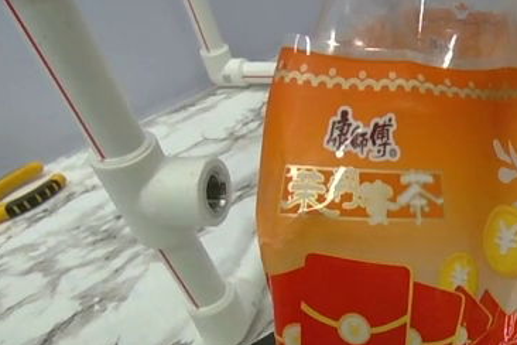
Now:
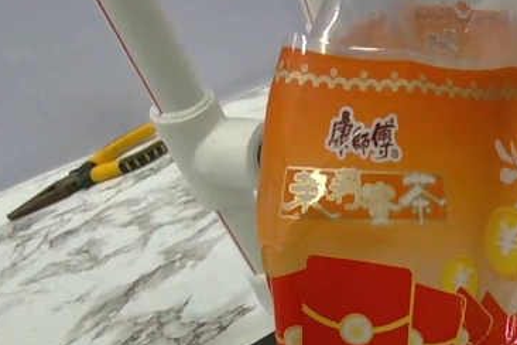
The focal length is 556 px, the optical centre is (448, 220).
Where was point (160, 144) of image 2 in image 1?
[52, 183]
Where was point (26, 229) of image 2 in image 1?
out of view
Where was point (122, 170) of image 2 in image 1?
[9, 214]
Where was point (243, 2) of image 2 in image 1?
[132, 29]
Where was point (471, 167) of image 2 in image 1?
moved
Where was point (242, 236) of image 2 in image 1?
[184, 272]
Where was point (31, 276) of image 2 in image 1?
out of view
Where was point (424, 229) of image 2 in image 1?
moved
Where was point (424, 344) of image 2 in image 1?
moved
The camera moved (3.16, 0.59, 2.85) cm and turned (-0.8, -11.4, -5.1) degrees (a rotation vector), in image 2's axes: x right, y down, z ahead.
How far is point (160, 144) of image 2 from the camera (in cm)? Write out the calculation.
Match in image 1: (52, 183)
Lens distortion: too large to triangulate
Depth by eye ≈ 58.2 cm
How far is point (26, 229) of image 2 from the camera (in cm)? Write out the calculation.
Match in image 1: out of view, so can't triangulate
Depth by eye ≈ 51.9 cm
